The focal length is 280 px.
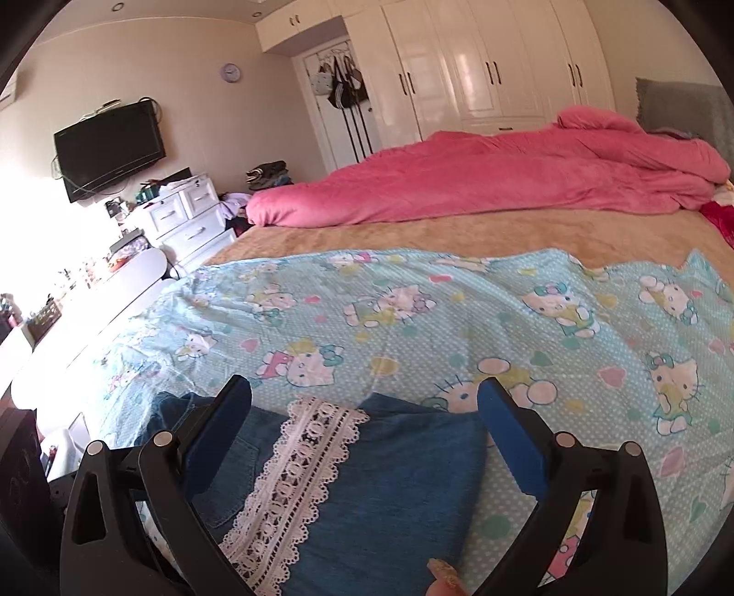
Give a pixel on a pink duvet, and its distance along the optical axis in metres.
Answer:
(482, 184), 0.602 metres

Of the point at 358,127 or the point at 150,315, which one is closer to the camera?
the point at 150,315

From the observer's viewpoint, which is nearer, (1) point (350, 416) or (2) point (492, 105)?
(1) point (350, 416)

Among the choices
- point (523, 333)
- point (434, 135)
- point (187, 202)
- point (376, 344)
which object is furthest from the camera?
point (187, 202)

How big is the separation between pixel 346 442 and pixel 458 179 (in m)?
0.639

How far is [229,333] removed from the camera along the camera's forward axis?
438 mm

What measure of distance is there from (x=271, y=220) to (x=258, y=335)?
2.063ft

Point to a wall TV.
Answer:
(110,147)

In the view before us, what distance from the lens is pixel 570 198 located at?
0.535 m

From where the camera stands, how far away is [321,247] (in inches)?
25.90

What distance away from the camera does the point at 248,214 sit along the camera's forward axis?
976 mm

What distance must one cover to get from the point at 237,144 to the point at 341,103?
1450mm

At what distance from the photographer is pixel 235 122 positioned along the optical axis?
1.912 m

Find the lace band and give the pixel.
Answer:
[298, 477]

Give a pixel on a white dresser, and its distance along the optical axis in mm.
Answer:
[184,220], 1363 mm

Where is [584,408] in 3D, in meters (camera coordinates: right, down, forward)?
(0.199, 0.096, 0.182)

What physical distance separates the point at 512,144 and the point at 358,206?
640 millimetres

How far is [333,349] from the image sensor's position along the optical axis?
35.3 centimetres

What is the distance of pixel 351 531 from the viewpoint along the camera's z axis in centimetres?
15.6

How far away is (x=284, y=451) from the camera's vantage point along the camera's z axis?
211mm

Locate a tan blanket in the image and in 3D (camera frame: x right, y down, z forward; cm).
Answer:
(459, 234), at (19.5, -13.8, 54.1)

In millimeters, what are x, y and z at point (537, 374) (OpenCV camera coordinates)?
(172, 72, 234)
